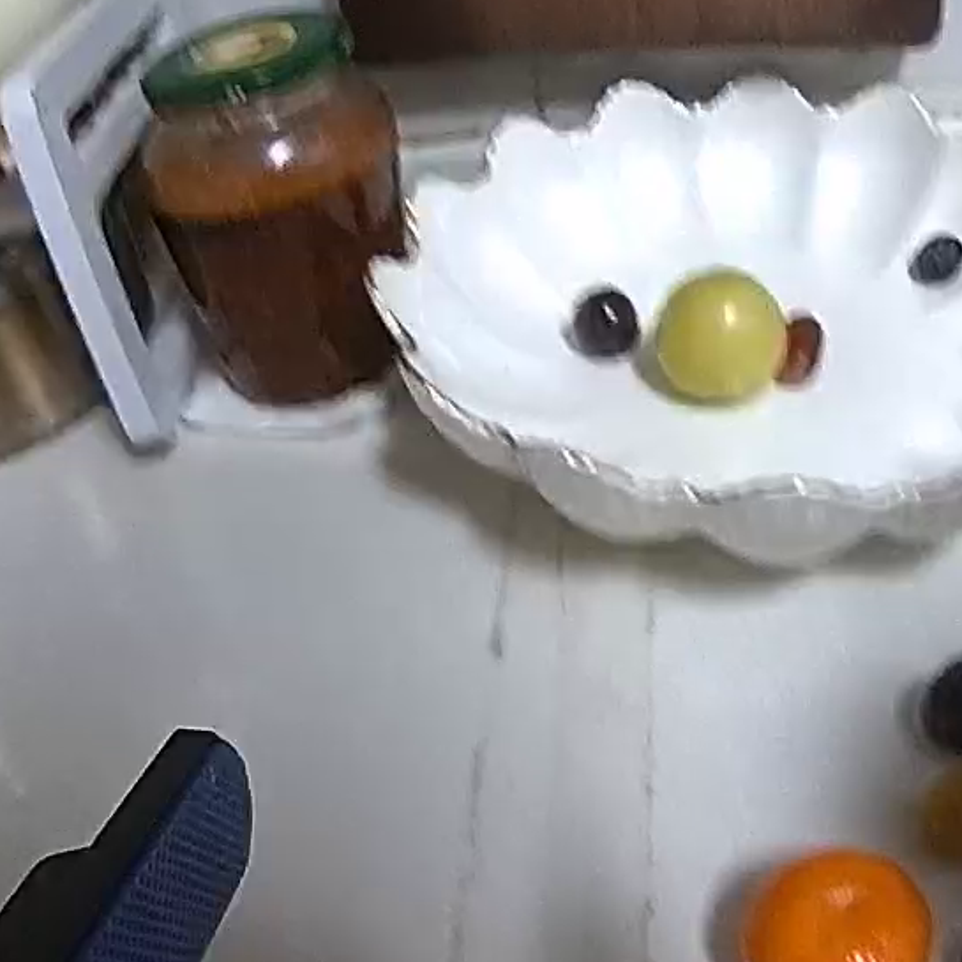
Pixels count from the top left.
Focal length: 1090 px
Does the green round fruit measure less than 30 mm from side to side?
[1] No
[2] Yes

1

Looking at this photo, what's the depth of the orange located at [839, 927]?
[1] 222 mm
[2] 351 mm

1

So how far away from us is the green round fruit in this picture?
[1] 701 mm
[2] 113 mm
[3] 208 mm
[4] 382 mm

4

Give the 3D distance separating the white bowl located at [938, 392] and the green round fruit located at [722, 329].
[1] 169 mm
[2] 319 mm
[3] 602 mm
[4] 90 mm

4

